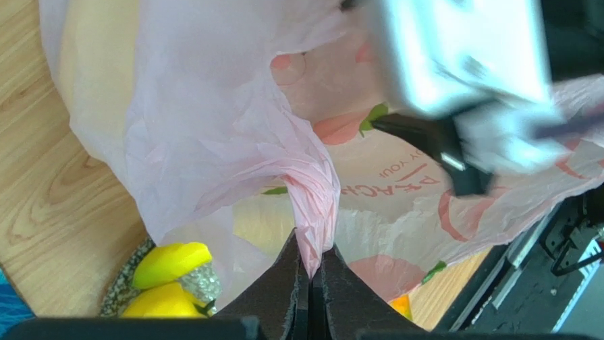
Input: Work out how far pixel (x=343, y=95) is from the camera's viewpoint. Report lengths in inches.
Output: 16.2
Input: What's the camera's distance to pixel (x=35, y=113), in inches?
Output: 13.1
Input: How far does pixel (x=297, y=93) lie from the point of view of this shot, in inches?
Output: 16.1
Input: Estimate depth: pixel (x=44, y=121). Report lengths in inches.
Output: 13.2
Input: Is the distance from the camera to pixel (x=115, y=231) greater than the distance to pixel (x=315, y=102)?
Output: No
